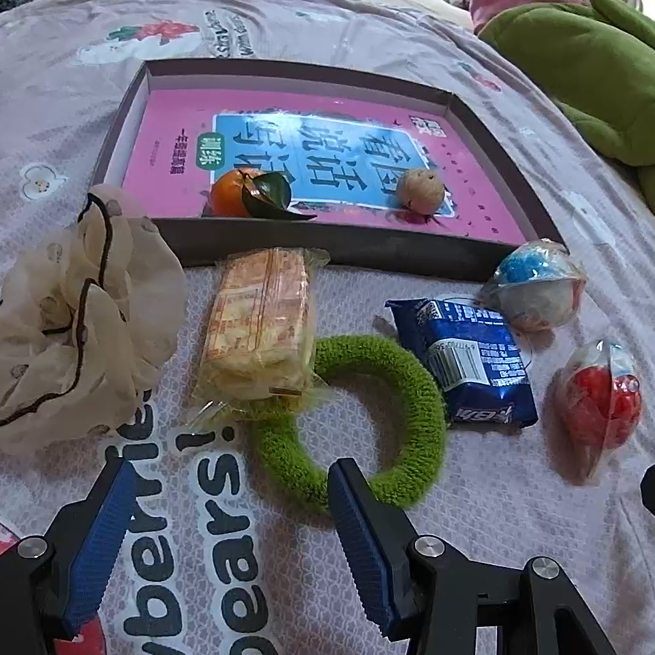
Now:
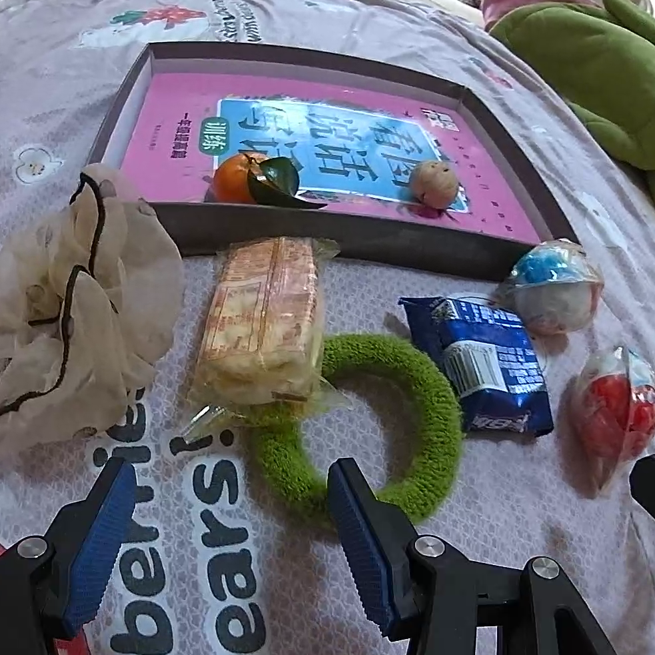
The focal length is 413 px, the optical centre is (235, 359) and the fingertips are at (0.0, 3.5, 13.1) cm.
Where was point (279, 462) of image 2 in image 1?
[277, 452]
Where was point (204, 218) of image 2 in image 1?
[203, 232]
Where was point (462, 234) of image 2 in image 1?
[448, 238]
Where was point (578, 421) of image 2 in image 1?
[563, 411]
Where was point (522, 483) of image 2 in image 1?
[508, 471]
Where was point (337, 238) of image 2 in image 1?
[327, 248]
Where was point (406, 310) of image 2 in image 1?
[393, 312]
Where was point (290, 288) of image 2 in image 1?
[284, 294]
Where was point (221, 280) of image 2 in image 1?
[220, 288]
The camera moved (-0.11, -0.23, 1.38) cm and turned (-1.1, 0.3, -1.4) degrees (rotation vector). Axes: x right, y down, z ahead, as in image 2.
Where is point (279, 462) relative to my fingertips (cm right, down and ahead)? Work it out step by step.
Same point in image 1: (277, 452)
Lens distortion: too large to triangulate
Depth ≈ 13.1 cm
Right of the camera = (x − centre x) × depth ÷ focal length = (279 − 235) × 13.1 ÷ 413 = 1.4 cm
Down from the camera = (y − centre y) × depth ÷ focal length = (462 − 359) × 13.1 ÷ 413 = 3.3 cm
Offset = (right, down, depth) − fingertips = (1.4, 3.3, 13.1) − (0.0, 3.5, 13.1) = (1.4, -0.2, 0.0) cm
If I closed now, would that point be between the fingertips? yes
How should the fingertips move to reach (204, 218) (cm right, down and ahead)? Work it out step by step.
Same point in image 1: (203, 232)
Lens distortion: small
With the camera's turn undone = (203, 232) rotated by (1.1, -0.3, 1.4) degrees = (204, 222)
Shift in y = 222 − 218 = 4 px, too small to triangulate
Depth ≈ 17.6 cm
Right of the camera ≈ -1.4 cm
Down from the camera ≈ -6.3 cm
Offset = (right, down, depth) − fingertips = (-1.4, -6.3, 17.6) − (0.0, 3.5, 13.1) = (-1.4, -9.8, 4.5) cm
If I closed now, would that point be between the fingertips? no
